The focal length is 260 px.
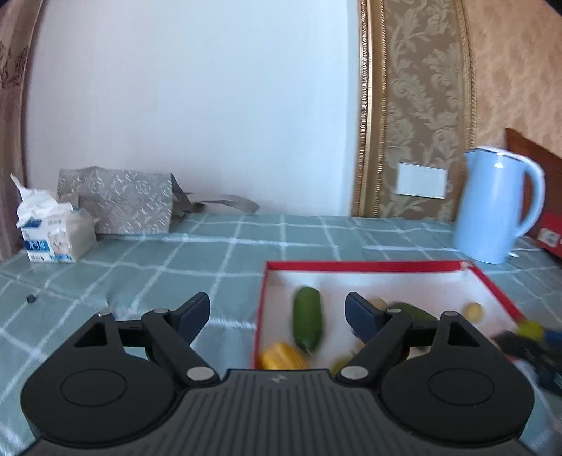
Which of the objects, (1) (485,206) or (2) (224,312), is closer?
(2) (224,312)

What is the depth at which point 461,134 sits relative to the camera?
0.633 meters

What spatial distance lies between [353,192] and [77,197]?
672 mm

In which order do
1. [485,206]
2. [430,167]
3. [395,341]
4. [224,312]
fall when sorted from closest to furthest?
[395,341], [224,312], [485,206], [430,167]

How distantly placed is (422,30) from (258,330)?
886 mm

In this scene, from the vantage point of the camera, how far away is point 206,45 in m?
0.621

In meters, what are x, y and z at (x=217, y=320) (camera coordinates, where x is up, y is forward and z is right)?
(-0.096, 0.274, -0.067)

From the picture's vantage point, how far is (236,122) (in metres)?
0.711

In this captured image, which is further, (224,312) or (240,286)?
(240,286)

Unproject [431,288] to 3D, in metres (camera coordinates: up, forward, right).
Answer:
(-0.079, 0.329, 0.222)

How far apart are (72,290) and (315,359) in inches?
13.26

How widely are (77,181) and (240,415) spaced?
58.8 cm

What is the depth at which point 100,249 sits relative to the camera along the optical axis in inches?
16.15

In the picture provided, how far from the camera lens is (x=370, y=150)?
2.120 feet

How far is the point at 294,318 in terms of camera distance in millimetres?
250

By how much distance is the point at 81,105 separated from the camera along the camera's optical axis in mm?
653

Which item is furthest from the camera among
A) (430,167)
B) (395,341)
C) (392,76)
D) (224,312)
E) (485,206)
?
(430,167)

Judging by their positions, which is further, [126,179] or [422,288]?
[126,179]

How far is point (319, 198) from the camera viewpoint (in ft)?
2.601

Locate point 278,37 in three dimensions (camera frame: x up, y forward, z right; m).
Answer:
(0.582, 0.619, 0.003)

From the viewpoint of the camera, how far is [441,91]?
0.589 m

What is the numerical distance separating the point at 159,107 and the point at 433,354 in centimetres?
85.8

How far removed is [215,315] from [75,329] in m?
0.175
